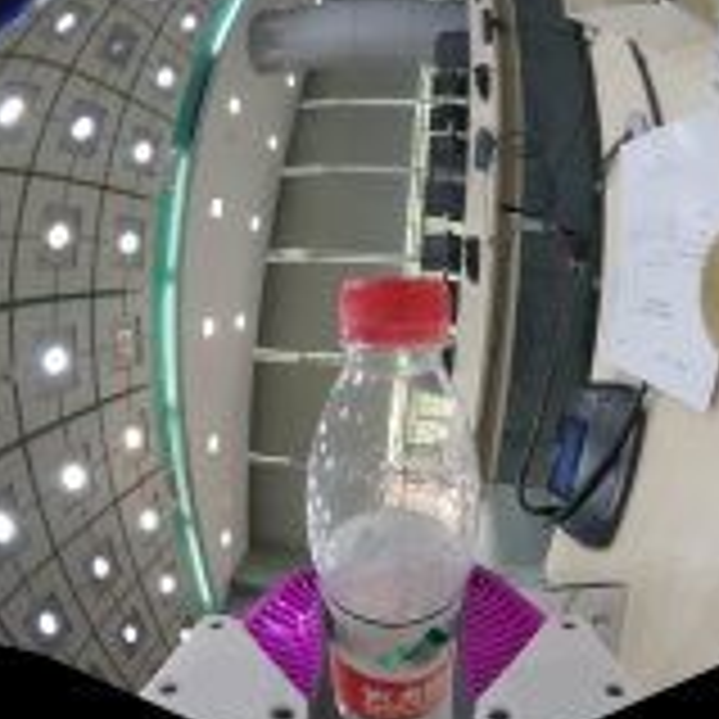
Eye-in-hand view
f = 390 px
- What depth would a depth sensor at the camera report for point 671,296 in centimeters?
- ~29 centimetres
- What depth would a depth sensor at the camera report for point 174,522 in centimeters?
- ~317 centimetres
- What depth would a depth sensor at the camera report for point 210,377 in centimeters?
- ~395 centimetres
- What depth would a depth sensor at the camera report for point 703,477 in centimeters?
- ~23 centimetres
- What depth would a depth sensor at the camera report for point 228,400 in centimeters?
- ~441 centimetres
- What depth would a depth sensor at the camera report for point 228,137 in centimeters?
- ~352 centimetres
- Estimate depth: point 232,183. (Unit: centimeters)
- ~388 centimetres
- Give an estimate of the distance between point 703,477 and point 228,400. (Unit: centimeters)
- ~457 centimetres
